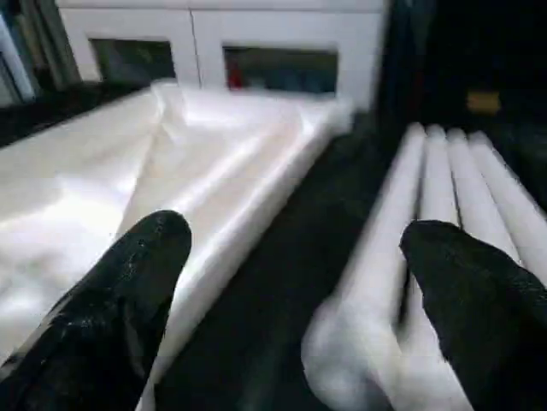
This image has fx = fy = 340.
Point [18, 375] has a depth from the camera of 0.050 meters.
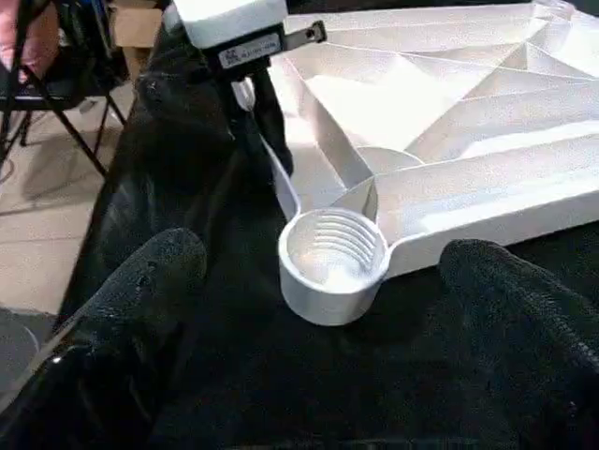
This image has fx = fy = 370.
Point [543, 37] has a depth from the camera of 0.429 meters.
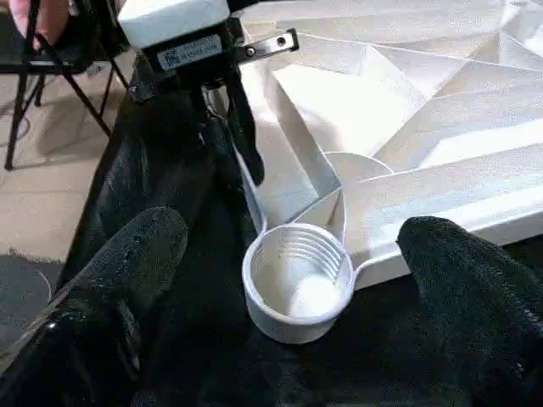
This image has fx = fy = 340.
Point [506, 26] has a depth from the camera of 0.396 meters.
